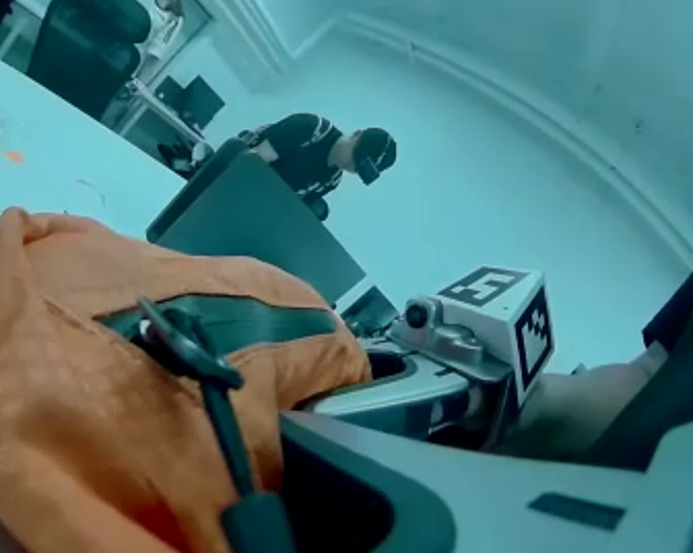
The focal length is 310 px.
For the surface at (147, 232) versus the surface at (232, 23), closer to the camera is the surface at (147, 232).
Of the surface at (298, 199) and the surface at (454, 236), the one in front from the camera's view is the surface at (298, 199).
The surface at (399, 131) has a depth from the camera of 8.5 ft.
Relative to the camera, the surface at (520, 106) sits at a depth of 7.7 ft.
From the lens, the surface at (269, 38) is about 8.5 ft away.
